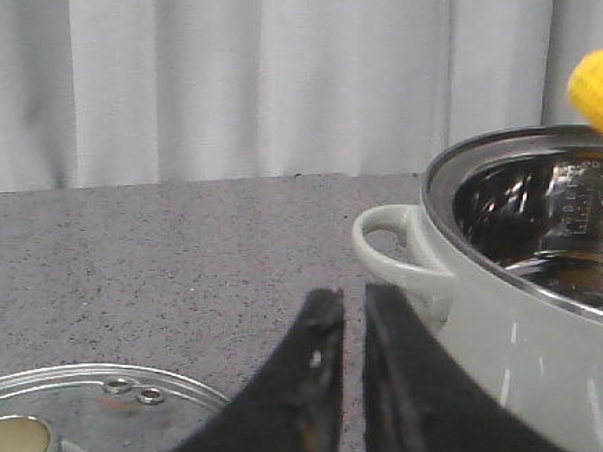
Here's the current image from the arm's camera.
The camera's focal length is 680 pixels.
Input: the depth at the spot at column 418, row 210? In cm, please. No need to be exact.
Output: 35
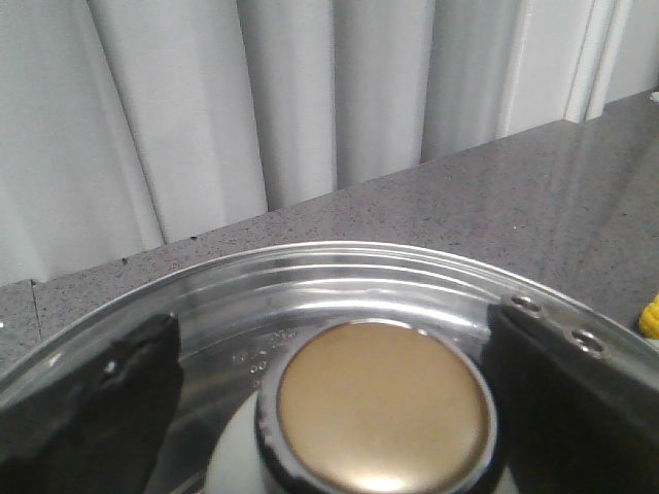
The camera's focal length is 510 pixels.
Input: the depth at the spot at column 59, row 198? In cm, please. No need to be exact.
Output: 41
